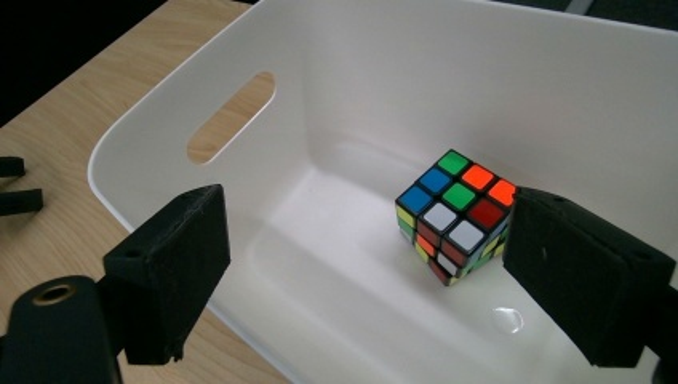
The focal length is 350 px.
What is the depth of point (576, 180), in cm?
21.2
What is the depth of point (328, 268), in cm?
26.9
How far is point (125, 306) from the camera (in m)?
0.067
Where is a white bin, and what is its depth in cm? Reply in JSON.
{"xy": [534, 88], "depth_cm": 19.0}
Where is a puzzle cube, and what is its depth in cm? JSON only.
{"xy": [453, 207], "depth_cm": 21.3}
